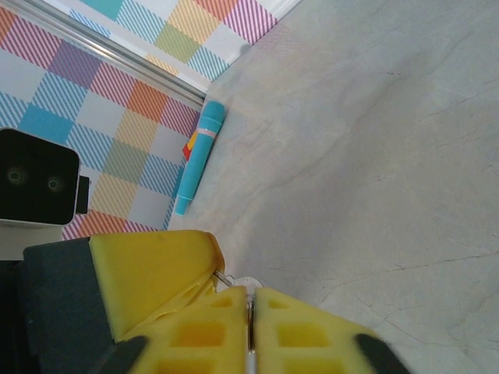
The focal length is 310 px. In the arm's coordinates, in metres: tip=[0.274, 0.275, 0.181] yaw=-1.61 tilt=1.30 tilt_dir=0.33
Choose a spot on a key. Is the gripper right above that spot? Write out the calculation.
Key: at (250, 310)
Where the gripper would land: (487, 358)
Error right in the image ≈ 0.008 m (measured in the arm's xy plane; from this camera angle, the point appears left of the landing spot)
Error up in the image ≈ -0.006 m (measured in the arm's xy plane; from this camera angle, the point appears above the landing spot)
Image right, in the arm's axes = (cos(yaw), sin(yaw)) = (cos(-1.61), sin(-1.61)) = (-0.039, -0.999)
Image up, in the arm's axes = (-sin(yaw), cos(yaw)) = (0.999, -0.039)
Move = error right * image right + error up * image up = 0.008 * (-0.039, -0.999) + (-0.006) * (0.999, -0.039) = (-0.006, -0.008) m
Goal = tip + move = (0.274, 0.275) + (-0.006, -0.008) = (0.268, 0.267) m
Length of the move = sqrt((-0.006)^2 + (-0.008)^2) = 0.010 m
Lined up (within 0.02 m)? 0.010 < 0.02, so yes
